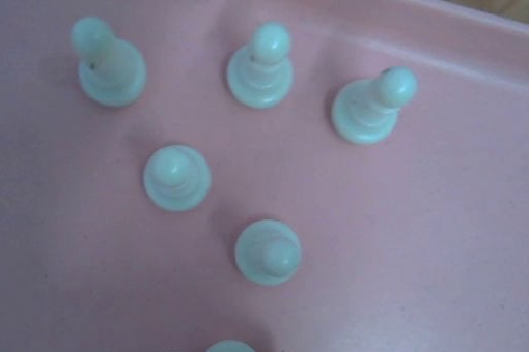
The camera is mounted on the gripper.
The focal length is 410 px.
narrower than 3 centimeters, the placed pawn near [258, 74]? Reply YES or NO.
YES
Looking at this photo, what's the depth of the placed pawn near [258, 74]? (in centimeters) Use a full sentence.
From where the picture was taken, the placed pawn near [258, 74] is about 9.2 centimeters away.
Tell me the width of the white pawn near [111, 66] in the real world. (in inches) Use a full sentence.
The white pawn near [111, 66] measures 0.6 inches across.
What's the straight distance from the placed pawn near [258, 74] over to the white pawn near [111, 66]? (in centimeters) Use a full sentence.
Going straight from the placed pawn near [258, 74] to the white pawn near [111, 66] covers 3.2 centimeters.
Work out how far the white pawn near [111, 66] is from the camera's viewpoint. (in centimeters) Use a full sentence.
Looking through the camera, the white pawn near [111, 66] is about 8.6 centimeters away.
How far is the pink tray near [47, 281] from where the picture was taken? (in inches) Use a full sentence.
The z-distance from the camera to the pink tray near [47, 281] is 3.9 inches.
